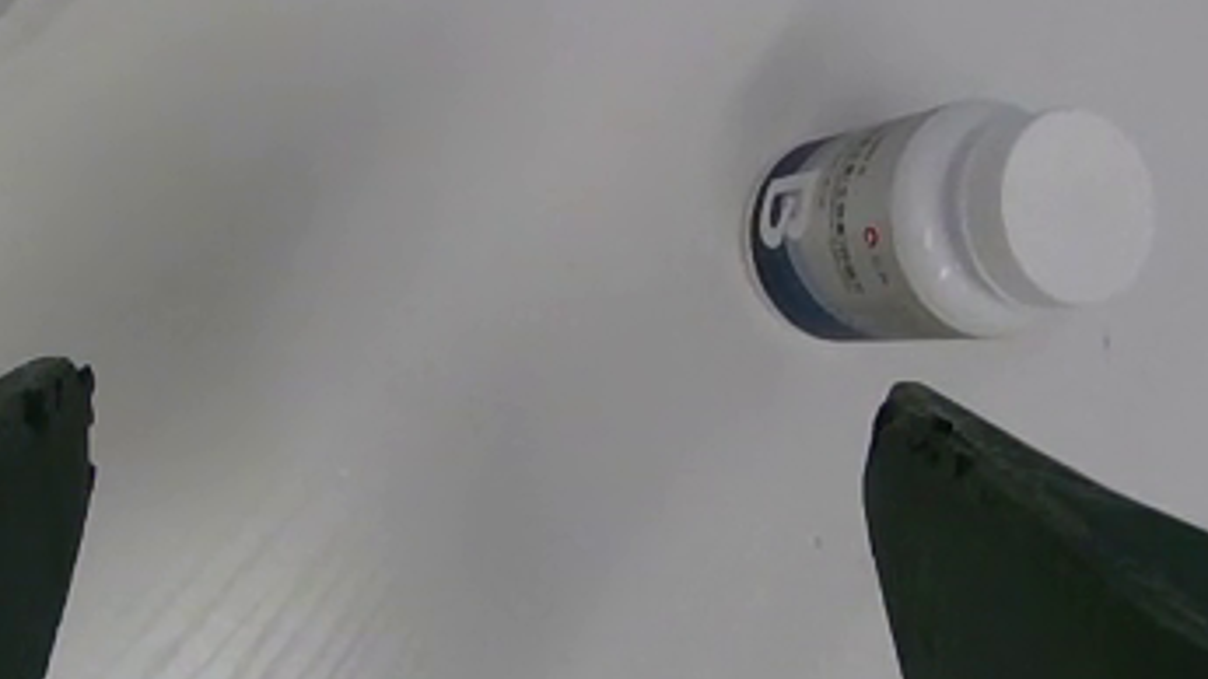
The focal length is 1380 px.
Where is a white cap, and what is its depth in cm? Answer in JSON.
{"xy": [1055, 180], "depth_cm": 26.1}
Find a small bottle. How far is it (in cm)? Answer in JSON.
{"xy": [961, 222], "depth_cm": 26.7}
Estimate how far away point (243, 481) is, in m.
0.288
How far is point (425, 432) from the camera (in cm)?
30.2
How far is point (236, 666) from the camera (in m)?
0.284
